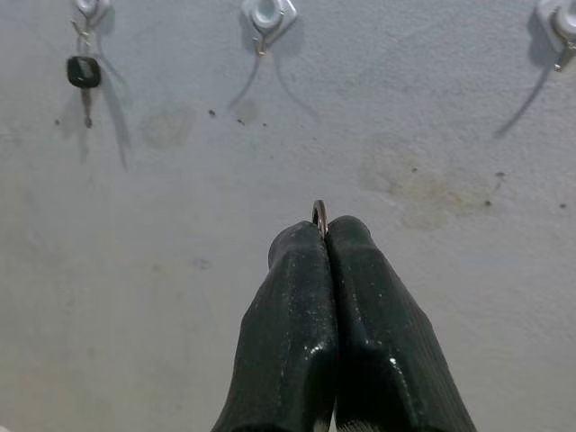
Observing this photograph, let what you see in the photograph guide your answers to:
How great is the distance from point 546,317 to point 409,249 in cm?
13.8

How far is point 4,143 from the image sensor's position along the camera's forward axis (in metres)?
0.538

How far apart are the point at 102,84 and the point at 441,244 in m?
0.437

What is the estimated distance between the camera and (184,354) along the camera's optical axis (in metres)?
0.524

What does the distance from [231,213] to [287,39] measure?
0.663ft

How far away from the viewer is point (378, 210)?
366mm

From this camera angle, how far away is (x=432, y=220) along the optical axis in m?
0.349

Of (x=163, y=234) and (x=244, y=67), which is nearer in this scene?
(x=244, y=67)

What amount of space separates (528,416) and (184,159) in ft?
1.537

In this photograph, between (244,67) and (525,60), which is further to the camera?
(244,67)

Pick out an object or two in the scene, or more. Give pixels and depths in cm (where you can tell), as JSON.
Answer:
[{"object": "small metal key ring", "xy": [319, 214]}, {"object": "black-headed key", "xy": [82, 73], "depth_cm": 42.6}]

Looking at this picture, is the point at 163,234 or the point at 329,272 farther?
the point at 163,234

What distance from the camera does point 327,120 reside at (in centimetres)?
36.3

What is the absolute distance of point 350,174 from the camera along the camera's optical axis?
36.8 centimetres

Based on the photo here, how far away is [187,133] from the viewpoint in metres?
0.425

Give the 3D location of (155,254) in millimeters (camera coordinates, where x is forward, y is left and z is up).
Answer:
(493, 181, -68)

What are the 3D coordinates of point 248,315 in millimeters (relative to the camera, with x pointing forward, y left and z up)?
(65, 7, -20)

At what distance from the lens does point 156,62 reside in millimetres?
414
